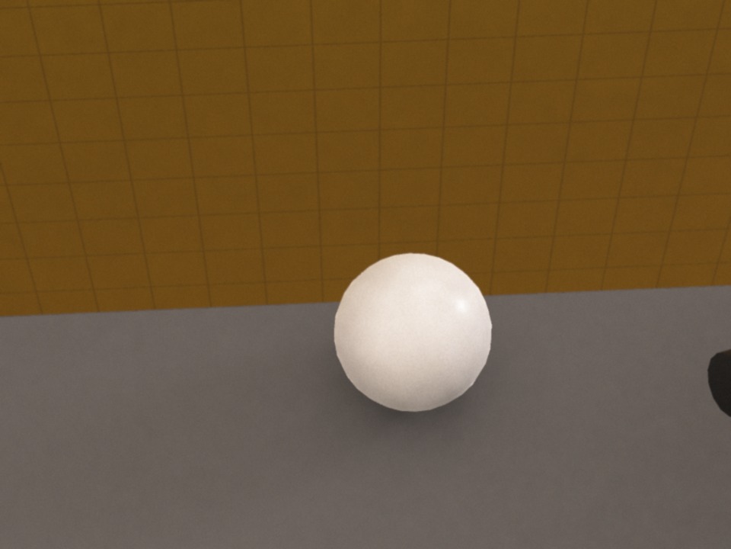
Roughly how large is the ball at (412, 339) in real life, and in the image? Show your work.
Physical size: about 6.0 cm
Endpoints: (412, 254), (412, 411)
Size in the image = 411 - 254 = 157 px
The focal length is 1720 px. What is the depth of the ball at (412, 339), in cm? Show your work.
Depth = focal length * physical size / size in the image = 1720 * 6.0 / 157 = 65.7 cm
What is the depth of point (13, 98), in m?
1.137
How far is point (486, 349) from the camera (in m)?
0.664
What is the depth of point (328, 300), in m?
1.346
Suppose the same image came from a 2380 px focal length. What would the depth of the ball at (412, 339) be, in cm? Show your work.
Depth = focal length * physical size / size in the image = 2380 * 6.0 / 157 = 91.0 cm
